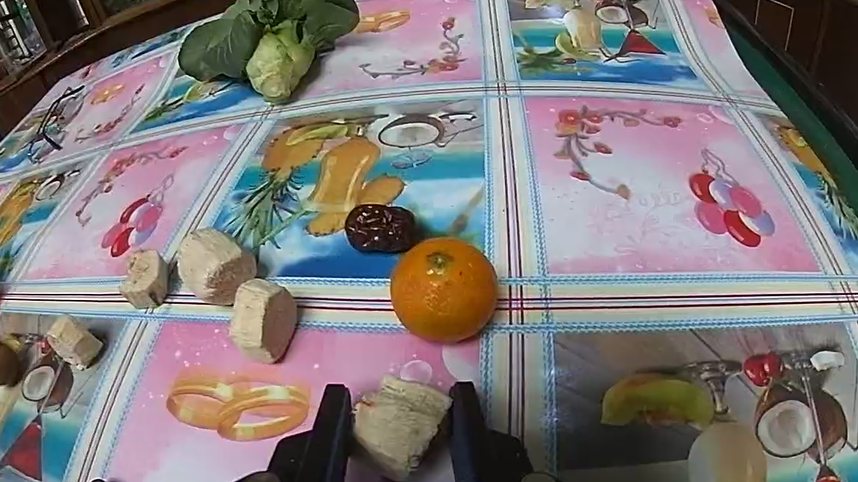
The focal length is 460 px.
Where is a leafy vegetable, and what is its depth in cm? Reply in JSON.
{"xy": [289, 15], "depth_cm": 26.6}
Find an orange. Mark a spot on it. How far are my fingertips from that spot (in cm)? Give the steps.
Where the fingertips would meet: at (399, 409), depth ≈ 12.9 cm
Orange: at (444, 286), depth ≈ 12.5 cm
Forward = object depth − fingertip depth = 12.5 − 12.9 = -0.4 cm
Right of the fingertips ≈ 1.2 cm
Down from the fingertips ≈ -3.5 cm
Distance = √(forward² + right² + down²) = √((-0.4)² + 1.2² + (-3.5)²) = 3.7 cm
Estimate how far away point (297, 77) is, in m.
0.259
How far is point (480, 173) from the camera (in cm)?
19.0
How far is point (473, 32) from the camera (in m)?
0.282
